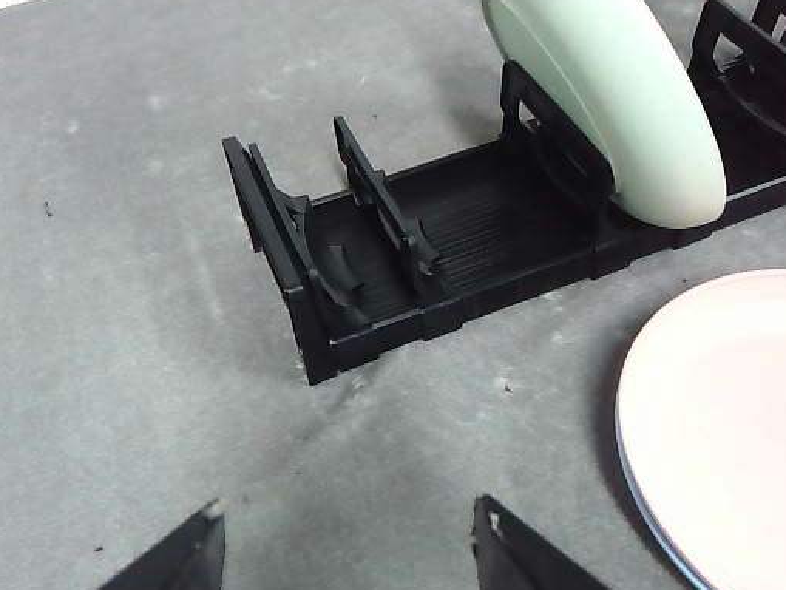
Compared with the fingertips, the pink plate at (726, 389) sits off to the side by 18.4 centimeters to the right.
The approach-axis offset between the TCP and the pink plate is 21.5 centimeters.
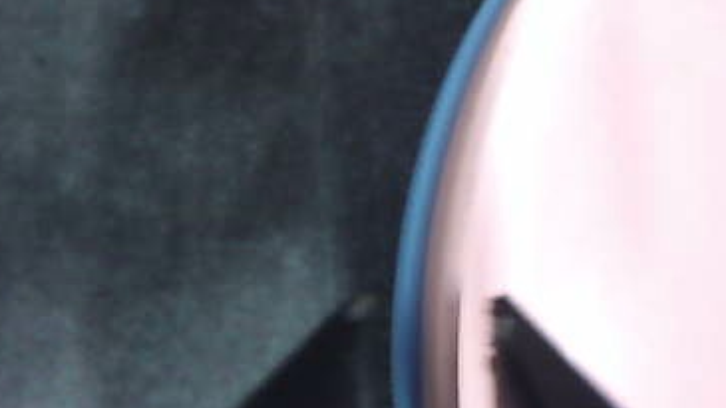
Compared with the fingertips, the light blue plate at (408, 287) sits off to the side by 0.4 centimeters to the left.
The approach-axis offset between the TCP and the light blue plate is 0.9 centimeters.
